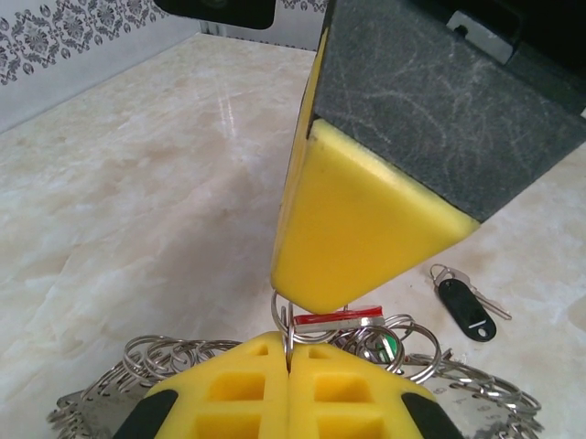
fingertip-to-black key at x=467, y=310 distance ... 195 mm
